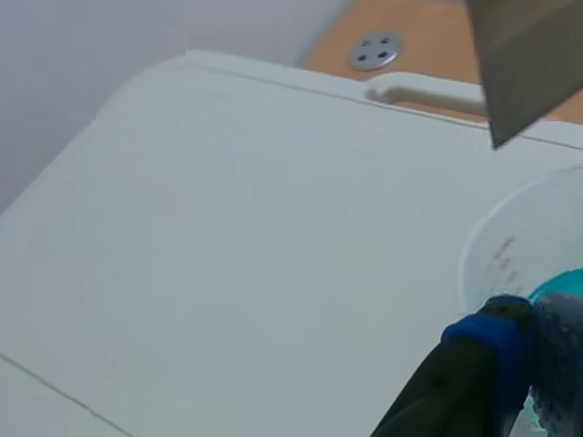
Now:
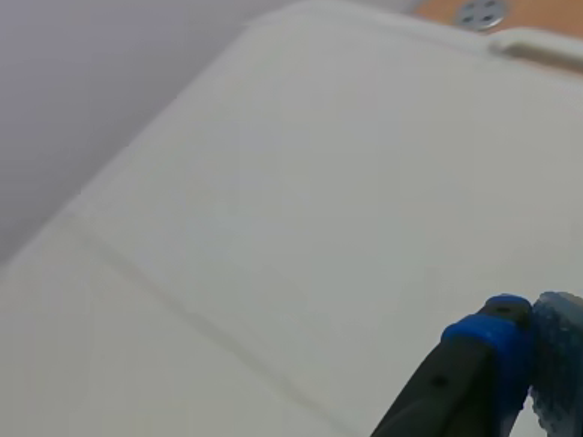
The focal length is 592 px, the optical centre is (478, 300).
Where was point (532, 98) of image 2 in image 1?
[413, 142]
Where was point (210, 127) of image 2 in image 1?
[88, 196]
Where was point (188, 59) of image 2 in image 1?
[65, 122]
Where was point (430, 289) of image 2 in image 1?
[322, 346]
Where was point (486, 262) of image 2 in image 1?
[375, 313]
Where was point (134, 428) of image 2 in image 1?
out of view
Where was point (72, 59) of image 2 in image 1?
out of view
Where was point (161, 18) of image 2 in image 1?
[29, 83]
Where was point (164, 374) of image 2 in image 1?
out of view
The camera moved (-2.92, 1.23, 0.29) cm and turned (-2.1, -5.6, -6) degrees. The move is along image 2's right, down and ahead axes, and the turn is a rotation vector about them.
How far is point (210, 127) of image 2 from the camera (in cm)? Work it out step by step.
In image 1: (88, 196)
Lens distortion: too large to triangulate
Depth ≈ 46.0 cm
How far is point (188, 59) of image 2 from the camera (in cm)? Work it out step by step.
In image 1: (65, 122)
Lens distortion: too large to triangulate
Depth ≈ 59.2 cm
